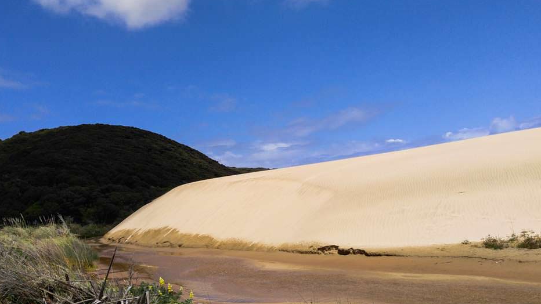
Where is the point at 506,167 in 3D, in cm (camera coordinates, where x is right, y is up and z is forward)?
(901, -60, 1855)

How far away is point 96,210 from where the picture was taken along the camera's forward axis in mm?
36772

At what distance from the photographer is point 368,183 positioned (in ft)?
70.1

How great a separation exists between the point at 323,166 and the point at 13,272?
2309 cm

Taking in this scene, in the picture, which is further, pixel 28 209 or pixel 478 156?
pixel 28 209

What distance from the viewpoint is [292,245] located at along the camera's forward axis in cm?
1788

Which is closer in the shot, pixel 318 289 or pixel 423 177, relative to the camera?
pixel 318 289

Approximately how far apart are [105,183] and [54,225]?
94.3 feet

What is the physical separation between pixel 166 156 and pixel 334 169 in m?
36.2

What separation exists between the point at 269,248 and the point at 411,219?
549 centimetres

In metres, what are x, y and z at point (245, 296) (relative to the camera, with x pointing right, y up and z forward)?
(-0.56, -3.23, 10.47)

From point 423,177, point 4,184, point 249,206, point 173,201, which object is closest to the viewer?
point 423,177

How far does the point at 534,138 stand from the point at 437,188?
7653 mm

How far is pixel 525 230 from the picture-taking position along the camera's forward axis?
1361cm

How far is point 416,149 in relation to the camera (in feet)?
96.3

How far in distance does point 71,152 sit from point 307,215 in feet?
124

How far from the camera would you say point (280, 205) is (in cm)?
2222

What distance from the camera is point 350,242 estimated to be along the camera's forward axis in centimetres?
1626

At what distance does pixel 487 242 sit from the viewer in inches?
527

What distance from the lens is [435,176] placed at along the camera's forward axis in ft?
64.8

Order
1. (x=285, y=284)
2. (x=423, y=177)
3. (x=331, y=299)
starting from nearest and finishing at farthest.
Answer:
1. (x=331, y=299)
2. (x=285, y=284)
3. (x=423, y=177)

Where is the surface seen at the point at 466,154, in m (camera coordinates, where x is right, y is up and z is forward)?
(8.95, -0.13, 22.13)
